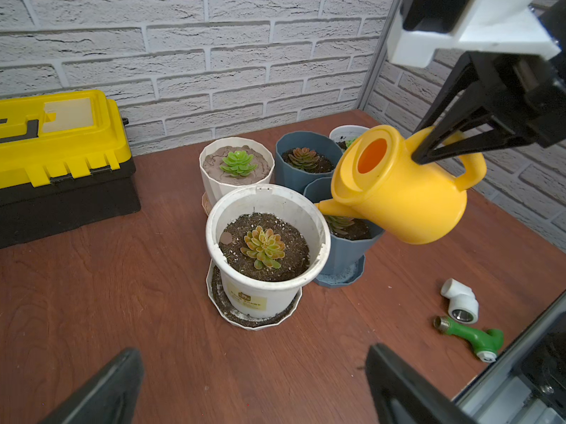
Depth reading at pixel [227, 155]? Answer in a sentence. Measured from the camera, pixel [227, 155] is 43.3 centimeters away.
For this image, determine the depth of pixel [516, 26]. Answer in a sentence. From the viewpoint of this photo, pixel [516, 26] is 17.8 centimeters away.
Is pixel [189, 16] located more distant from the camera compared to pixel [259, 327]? yes
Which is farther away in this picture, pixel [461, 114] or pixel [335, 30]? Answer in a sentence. For pixel [461, 114] versus pixel [335, 30], the deeper object is pixel [335, 30].
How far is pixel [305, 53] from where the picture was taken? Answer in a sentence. From where the picture was taken, pixel [305, 53] is about 71.6 centimeters away.
